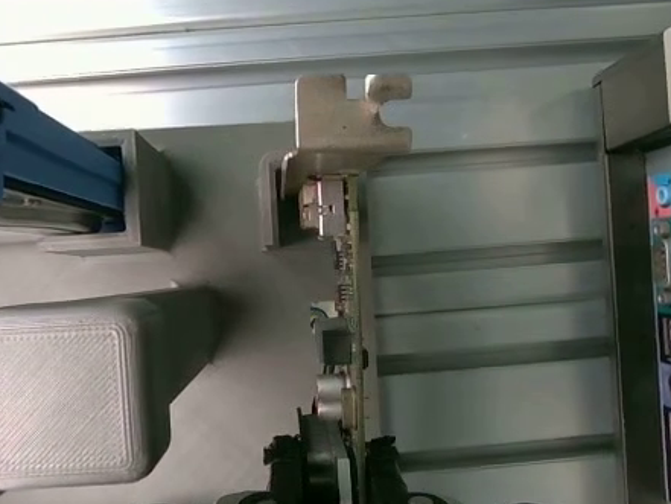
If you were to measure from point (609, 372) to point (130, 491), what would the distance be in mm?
196

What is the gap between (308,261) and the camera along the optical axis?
0.767 ft

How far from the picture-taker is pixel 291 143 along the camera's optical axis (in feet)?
0.77

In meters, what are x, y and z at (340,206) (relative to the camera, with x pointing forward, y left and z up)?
(0.151, -0.001, 0.011)

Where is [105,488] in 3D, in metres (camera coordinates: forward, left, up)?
(0.226, 0.090, -0.092)

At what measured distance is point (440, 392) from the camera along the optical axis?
24.1cm

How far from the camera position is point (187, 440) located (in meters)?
0.23

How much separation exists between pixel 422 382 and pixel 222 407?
0.08m

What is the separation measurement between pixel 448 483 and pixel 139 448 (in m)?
0.18

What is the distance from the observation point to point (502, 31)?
0.24 metres

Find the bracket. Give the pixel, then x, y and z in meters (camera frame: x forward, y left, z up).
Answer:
[341, 133], at (0.130, -0.001, 0.025)

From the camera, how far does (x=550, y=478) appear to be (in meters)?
0.24

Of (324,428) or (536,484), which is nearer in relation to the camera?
(324,428)

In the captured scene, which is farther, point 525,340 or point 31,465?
point 525,340

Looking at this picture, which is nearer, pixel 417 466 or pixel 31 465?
pixel 31 465

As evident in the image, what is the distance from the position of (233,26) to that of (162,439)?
0.611 ft

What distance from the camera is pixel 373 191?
241mm

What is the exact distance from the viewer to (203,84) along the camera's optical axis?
23.8 centimetres
